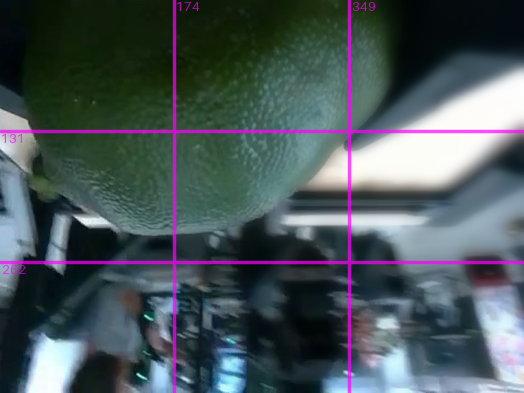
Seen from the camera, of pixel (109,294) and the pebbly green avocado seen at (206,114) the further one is pixel (109,294).
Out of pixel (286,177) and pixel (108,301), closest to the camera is pixel (286,177).
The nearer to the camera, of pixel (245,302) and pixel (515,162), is pixel (245,302).
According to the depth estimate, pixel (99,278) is 567 mm from the camera.
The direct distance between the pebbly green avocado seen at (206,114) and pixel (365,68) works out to 30 mm.
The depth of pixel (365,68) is 64 mm.
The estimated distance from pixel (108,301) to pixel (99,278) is 1142 mm.
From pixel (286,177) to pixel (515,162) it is 592 mm.
